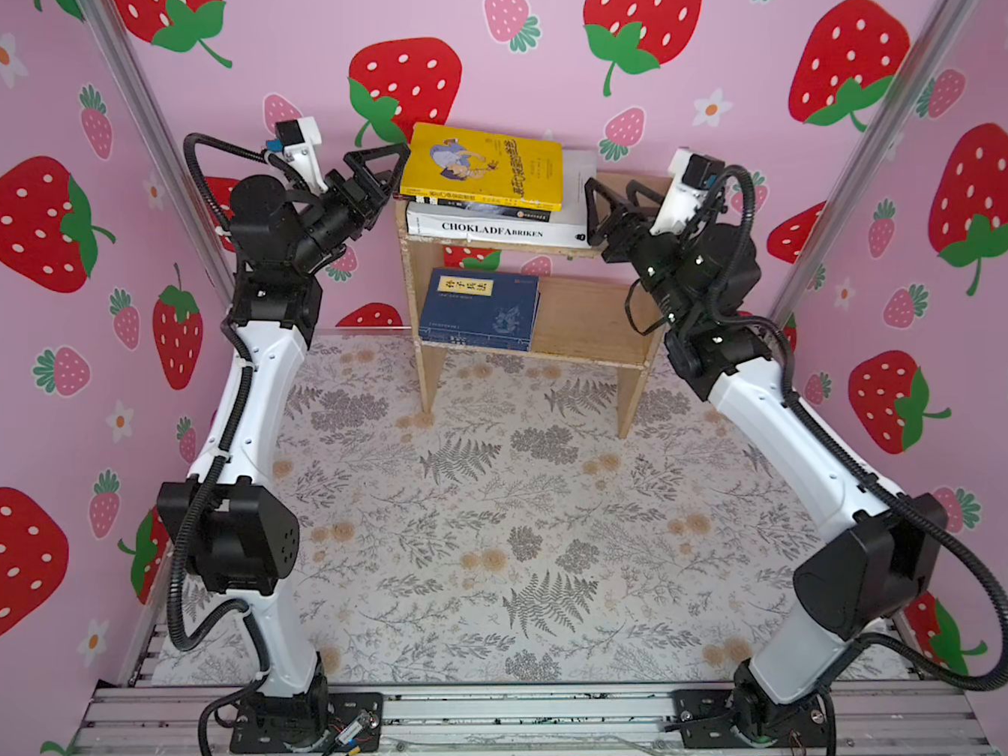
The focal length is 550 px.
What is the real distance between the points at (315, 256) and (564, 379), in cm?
66.0
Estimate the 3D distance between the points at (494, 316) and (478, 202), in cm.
23.2
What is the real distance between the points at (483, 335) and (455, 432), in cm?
25.6
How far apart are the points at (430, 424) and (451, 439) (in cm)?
5.6
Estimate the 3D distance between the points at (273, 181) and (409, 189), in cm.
19.7
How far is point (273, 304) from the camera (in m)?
0.575
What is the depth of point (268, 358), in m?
0.552
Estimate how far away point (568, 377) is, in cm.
116.8
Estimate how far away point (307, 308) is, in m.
0.600
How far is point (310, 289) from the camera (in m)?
0.606
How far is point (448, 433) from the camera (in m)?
1.069
